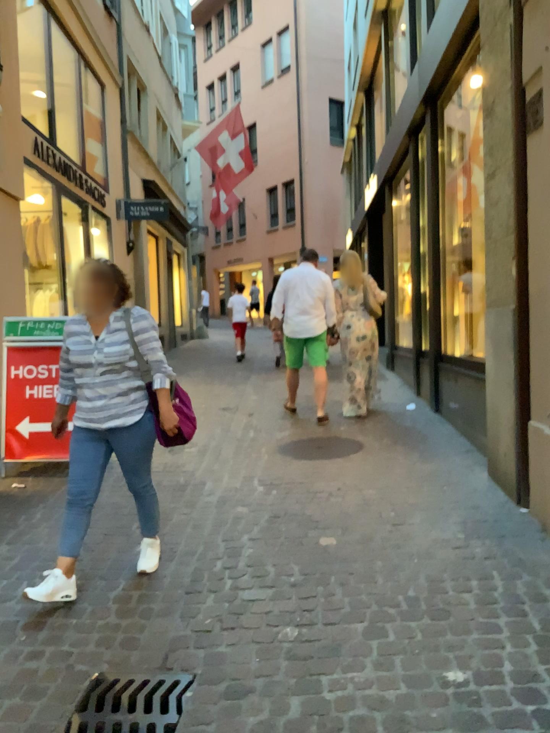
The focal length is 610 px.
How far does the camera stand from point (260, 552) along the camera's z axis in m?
3.18

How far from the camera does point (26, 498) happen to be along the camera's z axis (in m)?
4.12

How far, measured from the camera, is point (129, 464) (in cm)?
299

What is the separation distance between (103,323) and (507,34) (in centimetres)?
257

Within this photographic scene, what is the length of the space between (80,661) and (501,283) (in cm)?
284

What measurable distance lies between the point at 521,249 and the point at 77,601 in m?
2.88

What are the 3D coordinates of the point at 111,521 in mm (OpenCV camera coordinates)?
(-968, 972, 3662)

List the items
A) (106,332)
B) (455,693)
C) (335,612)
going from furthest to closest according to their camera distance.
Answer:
1. (106,332)
2. (335,612)
3. (455,693)

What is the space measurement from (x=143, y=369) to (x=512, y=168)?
7.38 feet

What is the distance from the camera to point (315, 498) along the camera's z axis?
396 cm

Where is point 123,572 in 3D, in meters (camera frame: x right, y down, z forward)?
(-0.74, 1.06, 3.02)

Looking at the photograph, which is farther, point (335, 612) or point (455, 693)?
point (335, 612)

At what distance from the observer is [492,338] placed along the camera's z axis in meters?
3.63

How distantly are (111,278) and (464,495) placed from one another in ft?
8.27

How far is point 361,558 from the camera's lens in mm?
3047

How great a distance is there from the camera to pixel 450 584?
273 cm

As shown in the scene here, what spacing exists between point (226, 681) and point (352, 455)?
2892 mm

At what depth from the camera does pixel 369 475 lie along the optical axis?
4379 mm

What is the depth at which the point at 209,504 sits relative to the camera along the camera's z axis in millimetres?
3941

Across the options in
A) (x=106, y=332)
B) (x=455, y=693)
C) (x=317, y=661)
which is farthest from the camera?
(x=106, y=332)

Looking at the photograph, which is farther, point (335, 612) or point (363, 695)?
point (335, 612)

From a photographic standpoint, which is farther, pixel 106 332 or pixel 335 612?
pixel 106 332

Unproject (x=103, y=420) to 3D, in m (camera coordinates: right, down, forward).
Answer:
(-0.79, 0.29, 2.85)
